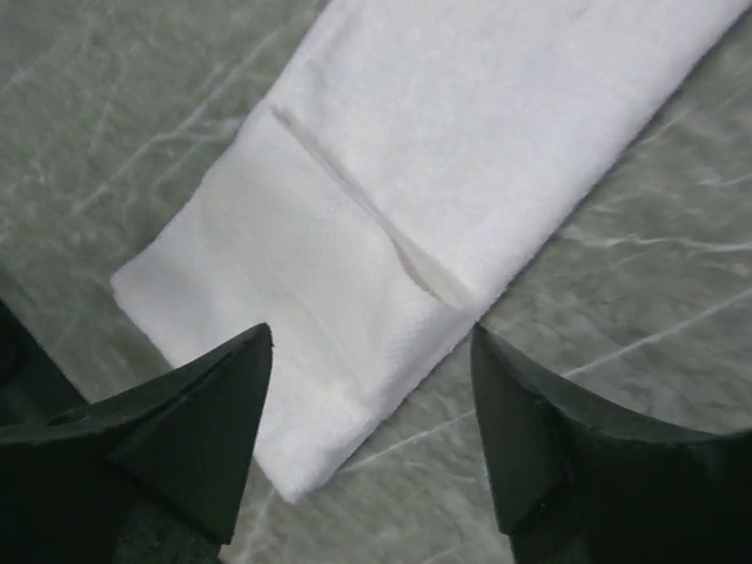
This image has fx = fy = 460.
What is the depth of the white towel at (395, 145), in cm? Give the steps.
Real size ~ 19.8 cm
Endpoints: (293, 58), (528, 259)
Size in the image = sqrt((528 - 293)**2 + (259 - 58)**2) = 309 px
Depth = focal length * real size / size in the image = 460 * 19.8 / 309 = 29.5 cm
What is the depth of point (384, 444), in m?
0.31
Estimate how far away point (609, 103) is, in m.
0.26
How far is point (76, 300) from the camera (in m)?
0.39
